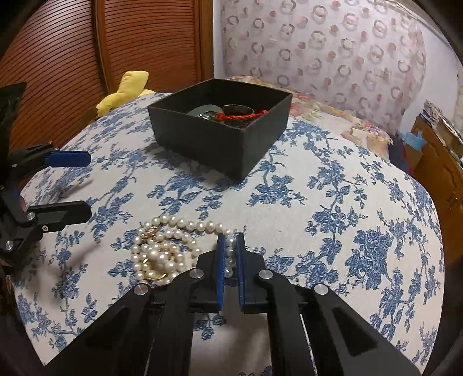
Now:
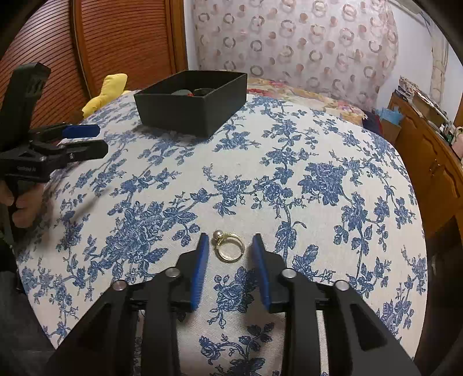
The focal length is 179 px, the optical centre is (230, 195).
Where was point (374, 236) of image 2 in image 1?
[402, 319]
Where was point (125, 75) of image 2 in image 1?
[146, 73]
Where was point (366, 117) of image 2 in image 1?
[391, 142]
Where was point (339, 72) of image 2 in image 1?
[366, 90]
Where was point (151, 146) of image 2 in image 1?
[166, 180]
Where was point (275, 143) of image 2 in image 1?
[322, 199]
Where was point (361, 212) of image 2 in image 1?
[398, 293]
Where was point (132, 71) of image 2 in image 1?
[155, 68]
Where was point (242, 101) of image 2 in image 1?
[282, 128]
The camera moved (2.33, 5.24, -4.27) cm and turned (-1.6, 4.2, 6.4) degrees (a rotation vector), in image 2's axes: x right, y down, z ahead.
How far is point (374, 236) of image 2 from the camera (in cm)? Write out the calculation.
Same point in image 1: (402, 319)
Lens distortion: too large to triangulate
Depth ≈ 12.5 cm
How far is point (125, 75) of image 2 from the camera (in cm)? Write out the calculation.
Same point in image 1: (146, 73)
Lens distortion: too large to triangulate
Depth ≈ 51.9 cm
